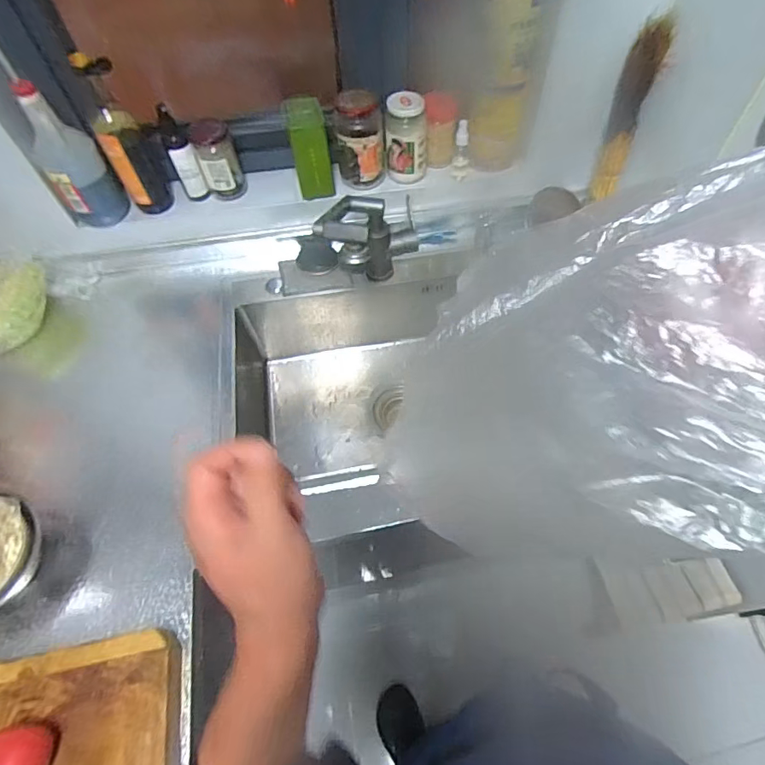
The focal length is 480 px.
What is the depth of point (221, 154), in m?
0.83
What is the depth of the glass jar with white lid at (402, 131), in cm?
88.0
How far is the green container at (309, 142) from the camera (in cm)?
85.3
